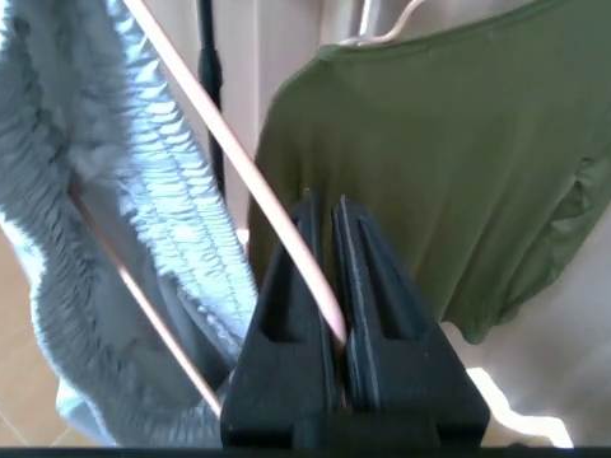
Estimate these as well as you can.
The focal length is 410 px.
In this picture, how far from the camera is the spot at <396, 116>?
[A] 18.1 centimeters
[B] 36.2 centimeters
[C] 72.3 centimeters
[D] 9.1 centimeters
[B] 36.2 centimeters
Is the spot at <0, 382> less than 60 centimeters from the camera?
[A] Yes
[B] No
[B] No
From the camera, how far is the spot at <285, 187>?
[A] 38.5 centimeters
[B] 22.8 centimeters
[A] 38.5 centimeters
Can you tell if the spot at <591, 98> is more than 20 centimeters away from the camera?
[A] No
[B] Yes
[B] Yes
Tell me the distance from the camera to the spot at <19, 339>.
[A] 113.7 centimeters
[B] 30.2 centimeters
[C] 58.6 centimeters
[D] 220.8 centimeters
[A] 113.7 centimeters
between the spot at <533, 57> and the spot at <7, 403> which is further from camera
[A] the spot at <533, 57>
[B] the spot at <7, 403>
[B] the spot at <7, 403>
